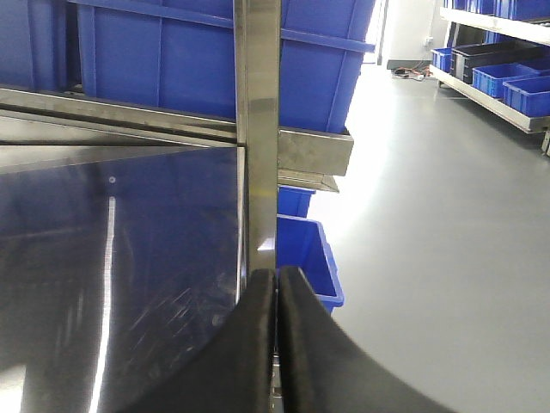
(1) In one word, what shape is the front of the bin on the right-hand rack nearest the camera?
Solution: Rectangular
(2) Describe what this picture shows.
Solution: A robot's or hand-held gripper's dark fingers reach into view in front of metal shelving, with plastic bins on the shelves and on a rack across a smooth floor.
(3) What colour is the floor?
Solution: Light grey
(4) Estimate the camera's range to the smaller blue bin at pixel (311, 259). Give it in cm.
Solution: 122.6 centimetres
